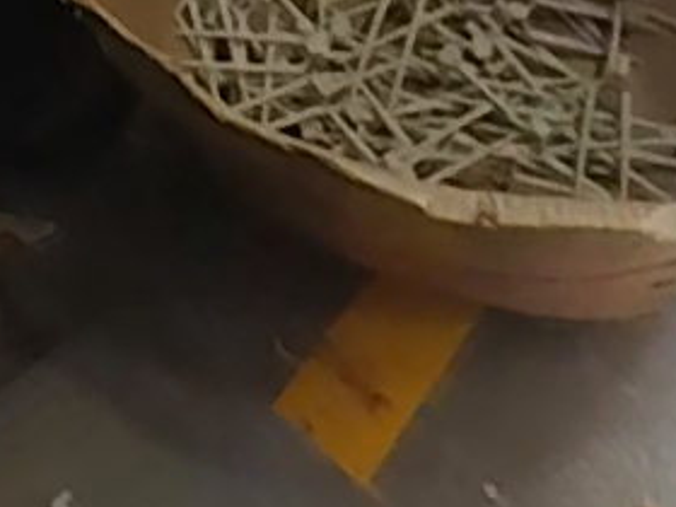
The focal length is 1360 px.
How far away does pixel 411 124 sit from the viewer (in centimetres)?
124.0

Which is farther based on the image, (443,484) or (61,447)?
(443,484)

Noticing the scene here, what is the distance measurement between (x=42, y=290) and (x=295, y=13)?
13.78 inches

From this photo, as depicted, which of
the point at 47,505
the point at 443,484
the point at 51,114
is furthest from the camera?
the point at 51,114

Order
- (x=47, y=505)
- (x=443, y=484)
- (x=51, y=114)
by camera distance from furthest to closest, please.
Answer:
(x=51, y=114), (x=443, y=484), (x=47, y=505)

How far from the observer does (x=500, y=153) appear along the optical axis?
1.232 meters

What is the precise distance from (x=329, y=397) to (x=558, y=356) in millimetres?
201

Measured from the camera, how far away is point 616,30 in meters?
1.267

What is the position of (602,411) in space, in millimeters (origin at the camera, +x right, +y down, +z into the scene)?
(217, 129, 1160)

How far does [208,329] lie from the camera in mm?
1217

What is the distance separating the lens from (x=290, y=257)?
3.981 feet

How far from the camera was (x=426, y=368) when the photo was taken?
1.185 meters

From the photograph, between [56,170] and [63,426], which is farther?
[56,170]

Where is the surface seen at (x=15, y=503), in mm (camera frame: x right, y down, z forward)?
(-227, 176, 958)

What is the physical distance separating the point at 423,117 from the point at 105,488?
1.549 feet

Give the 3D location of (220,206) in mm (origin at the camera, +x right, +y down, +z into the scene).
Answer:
(-105, -42, 1214)

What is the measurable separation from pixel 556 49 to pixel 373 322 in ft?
1.027

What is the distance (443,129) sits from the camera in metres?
1.239

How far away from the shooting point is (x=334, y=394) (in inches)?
45.86

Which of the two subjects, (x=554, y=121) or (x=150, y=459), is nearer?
(x=150, y=459)

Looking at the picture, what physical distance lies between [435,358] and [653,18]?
382 millimetres

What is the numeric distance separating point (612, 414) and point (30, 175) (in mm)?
558

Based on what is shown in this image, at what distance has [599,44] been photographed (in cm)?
127.1
